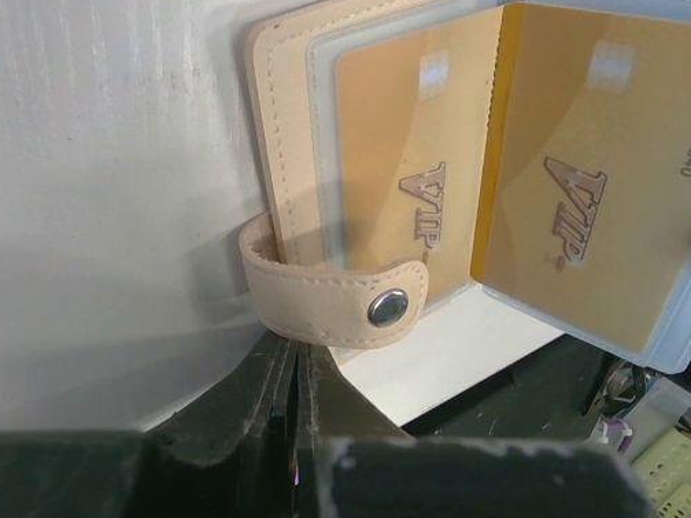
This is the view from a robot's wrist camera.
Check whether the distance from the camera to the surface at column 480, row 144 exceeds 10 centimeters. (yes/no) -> Yes
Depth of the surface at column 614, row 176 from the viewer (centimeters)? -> Close to 13.6 centimeters.
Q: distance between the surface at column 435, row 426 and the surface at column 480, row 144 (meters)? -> 0.145 meters
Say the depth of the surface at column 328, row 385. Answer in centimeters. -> It's roughly 9.8 centimeters from the lens.
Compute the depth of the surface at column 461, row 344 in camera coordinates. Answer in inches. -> The surface at column 461, row 344 sits about 8.7 inches away.
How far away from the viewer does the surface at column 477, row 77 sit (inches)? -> It's about 5.5 inches away.
